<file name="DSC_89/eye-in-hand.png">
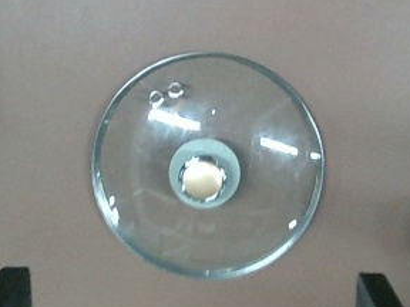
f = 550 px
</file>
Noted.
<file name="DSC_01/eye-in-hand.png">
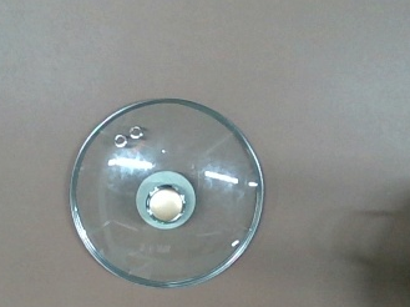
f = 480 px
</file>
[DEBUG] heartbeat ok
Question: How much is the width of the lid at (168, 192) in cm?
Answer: 23.9 cm.

